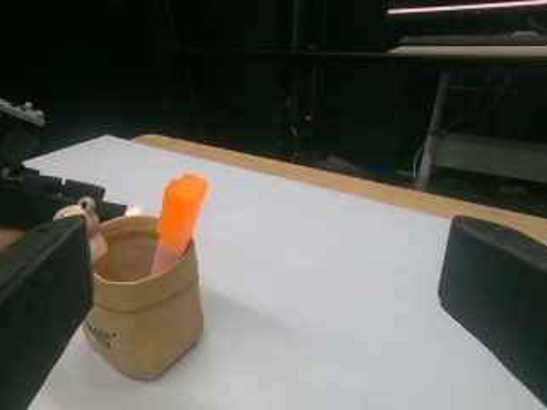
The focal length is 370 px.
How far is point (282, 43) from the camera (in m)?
2.040
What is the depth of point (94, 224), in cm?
21.9
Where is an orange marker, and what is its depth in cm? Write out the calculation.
Position in the image: (176, 222)
Edge pixels: (158, 219), (192, 230)
Apparent size = √((192 − 158)² + (230 − 219)²) = 36 px
True size ≈ 1.9 cm
Distance from the camera = focal length × true size ÷ apparent size = 370 × 1.9 ÷ 36 = 19.5 cm
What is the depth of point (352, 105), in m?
1.869
